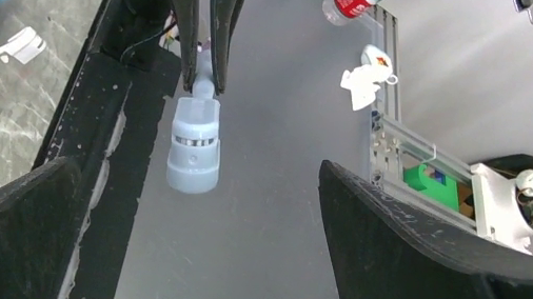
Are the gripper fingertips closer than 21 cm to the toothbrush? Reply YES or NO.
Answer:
NO
